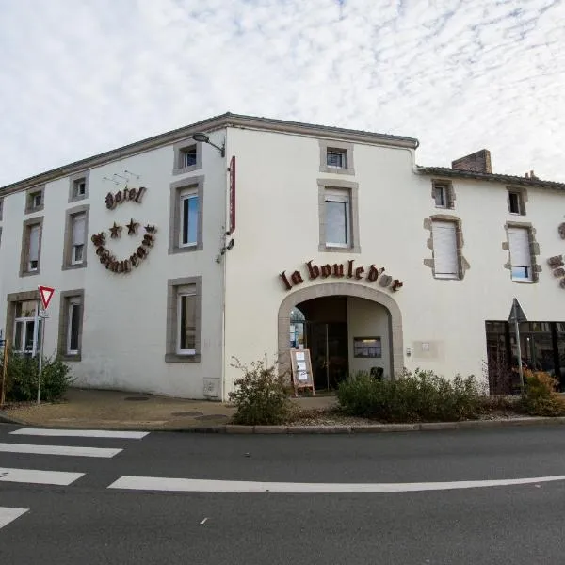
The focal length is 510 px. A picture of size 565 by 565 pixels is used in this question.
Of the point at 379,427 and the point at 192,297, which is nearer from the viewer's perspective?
the point at 379,427

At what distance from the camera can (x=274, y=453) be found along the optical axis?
6.83 meters

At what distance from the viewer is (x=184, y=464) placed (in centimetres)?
613

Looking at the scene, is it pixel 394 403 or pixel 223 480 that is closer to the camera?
pixel 223 480

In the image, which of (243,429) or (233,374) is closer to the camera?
(243,429)

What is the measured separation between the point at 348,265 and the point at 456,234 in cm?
378

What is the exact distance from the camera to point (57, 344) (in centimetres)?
1553

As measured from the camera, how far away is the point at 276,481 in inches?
211

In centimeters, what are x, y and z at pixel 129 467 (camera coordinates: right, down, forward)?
(-180, 218, 599)

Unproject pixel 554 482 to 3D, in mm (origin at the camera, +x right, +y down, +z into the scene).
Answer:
(2871, 2115, 5379)

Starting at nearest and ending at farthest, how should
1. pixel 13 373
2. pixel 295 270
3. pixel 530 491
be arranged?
pixel 530 491, pixel 13 373, pixel 295 270

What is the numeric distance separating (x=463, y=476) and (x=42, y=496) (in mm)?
4378

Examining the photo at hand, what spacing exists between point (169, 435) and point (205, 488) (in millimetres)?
3290

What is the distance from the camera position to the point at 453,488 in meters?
5.16

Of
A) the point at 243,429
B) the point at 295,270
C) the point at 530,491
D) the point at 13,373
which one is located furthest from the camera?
the point at 295,270

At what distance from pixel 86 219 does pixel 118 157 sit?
2195 millimetres

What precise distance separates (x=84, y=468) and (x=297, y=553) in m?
3.46

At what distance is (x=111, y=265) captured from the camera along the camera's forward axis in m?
14.7

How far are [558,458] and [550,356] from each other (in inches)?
407

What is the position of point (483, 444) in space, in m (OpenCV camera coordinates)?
(2.98, 2.41, 7.54)

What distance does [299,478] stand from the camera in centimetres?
549

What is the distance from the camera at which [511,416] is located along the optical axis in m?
10.1

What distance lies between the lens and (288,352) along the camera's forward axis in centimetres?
1298
